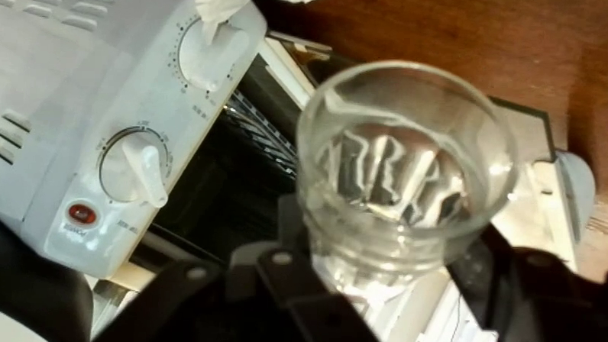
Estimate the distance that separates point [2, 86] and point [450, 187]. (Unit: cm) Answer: In the real scene, point [2, 86] and point [450, 187] are separated by 27.6 centimeters, point to point.
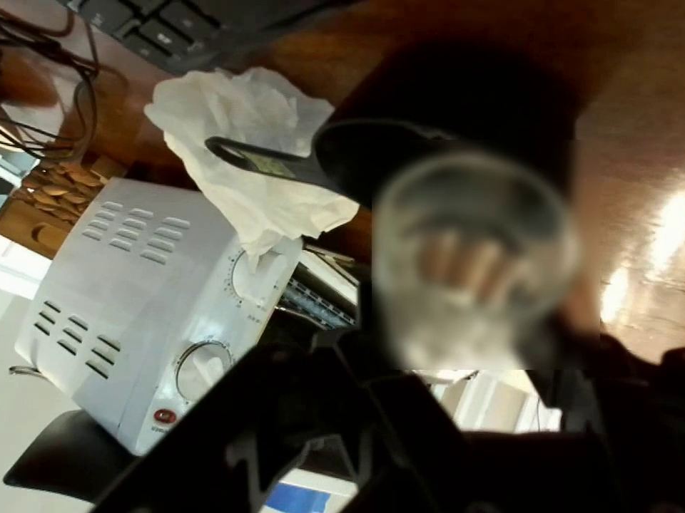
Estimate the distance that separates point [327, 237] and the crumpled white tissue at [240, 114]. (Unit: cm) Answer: In the real scene, point [327, 237] and the crumpled white tissue at [240, 114] are separated by 20.1 centimeters, point to point.
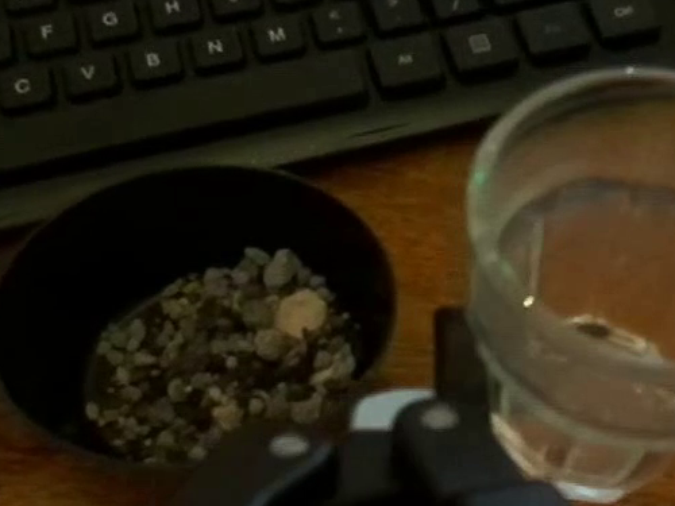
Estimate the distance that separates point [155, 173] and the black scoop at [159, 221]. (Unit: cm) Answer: In the real scene, point [155, 173] and the black scoop at [159, 221] are separated by 1.5 centimeters, point to point.
